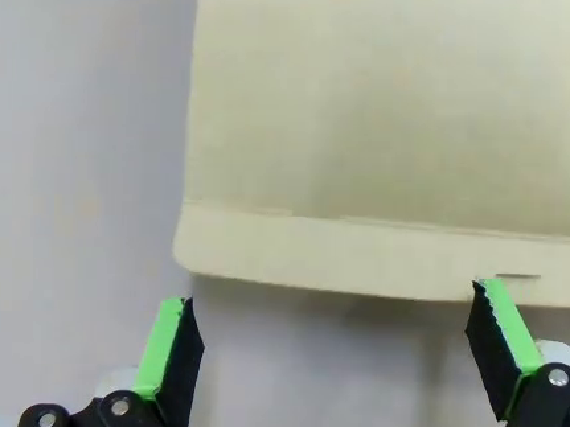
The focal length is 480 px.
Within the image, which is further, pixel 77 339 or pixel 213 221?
pixel 77 339

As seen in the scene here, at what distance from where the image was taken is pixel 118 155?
8.59 inches

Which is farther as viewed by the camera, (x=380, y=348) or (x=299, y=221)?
(x=380, y=348)

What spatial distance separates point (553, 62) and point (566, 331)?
0.126 m

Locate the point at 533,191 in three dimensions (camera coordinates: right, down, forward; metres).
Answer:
(0.080, -0.006, 0.141)

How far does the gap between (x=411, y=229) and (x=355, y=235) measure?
0.018 meters

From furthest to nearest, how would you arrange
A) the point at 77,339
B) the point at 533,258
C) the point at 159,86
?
the point at 159,86
the point at 77,339
the point at 533,258

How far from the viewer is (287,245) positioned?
0.491 ft

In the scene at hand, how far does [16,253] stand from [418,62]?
0.635 ft

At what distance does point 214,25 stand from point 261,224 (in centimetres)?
6.8

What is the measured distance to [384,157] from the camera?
0.148 m

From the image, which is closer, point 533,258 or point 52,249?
point 533,258

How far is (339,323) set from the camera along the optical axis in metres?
0.198

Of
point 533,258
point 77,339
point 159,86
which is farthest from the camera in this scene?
point 159,86

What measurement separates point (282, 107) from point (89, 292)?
121mm

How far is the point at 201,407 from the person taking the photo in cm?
18.8

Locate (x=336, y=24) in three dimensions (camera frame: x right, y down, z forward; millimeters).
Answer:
(17, -62, 149)

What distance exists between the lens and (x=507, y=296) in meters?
0.121

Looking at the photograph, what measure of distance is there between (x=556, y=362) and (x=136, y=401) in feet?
0.301

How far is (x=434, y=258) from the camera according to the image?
0.143m

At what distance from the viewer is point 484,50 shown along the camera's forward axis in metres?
0.145

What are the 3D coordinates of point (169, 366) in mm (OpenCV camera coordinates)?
(-28, 37, 110)

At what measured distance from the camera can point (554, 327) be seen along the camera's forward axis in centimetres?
19.5
